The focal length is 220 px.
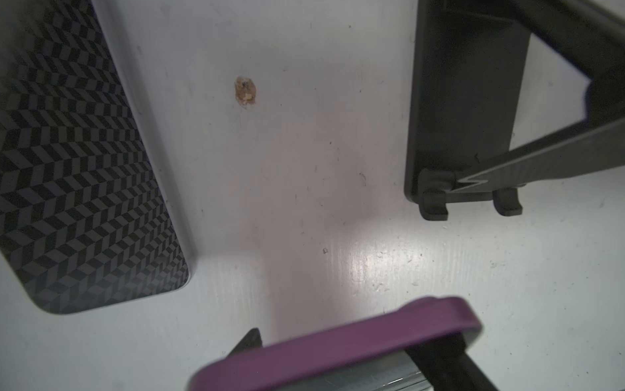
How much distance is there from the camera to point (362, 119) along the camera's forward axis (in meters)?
0.131

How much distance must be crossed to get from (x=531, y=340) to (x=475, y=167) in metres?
0.229

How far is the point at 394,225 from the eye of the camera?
0.480 ft

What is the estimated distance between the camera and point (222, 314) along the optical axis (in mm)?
142

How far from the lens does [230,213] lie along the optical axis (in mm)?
132

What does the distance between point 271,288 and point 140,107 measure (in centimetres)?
11.2

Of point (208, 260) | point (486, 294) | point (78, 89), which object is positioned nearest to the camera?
point (78, 89)

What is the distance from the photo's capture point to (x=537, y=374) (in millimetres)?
199

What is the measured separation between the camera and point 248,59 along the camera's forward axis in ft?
0.393

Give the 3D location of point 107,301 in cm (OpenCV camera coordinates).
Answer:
(-10.7, 5.3, 12.6)

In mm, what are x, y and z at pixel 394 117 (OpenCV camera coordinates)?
(51, -44, 133)

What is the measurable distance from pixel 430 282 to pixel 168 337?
0.180 metres

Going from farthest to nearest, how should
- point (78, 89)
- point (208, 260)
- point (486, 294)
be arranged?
point (486, 294)
point (208, 260)
point (78, 89)

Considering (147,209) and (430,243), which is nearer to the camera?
(147,209)

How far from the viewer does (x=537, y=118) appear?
0.478ft

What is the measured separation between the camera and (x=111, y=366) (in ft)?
0.457

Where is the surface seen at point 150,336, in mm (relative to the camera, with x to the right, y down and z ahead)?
(-96, 80, 139)

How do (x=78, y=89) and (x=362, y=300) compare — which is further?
(x=362, y=300)

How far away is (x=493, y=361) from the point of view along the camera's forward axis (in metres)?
0.185

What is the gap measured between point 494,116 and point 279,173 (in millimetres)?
140

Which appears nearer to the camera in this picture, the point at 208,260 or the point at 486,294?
the point at 208,260

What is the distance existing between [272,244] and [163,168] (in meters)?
0.067

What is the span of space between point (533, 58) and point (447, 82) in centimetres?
7.0
